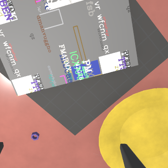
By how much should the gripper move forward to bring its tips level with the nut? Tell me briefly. 0.225 m from the fingertips.
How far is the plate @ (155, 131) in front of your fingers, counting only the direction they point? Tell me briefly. Estimated 0.221 m.
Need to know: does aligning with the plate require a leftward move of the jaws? no
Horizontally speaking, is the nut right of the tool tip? no
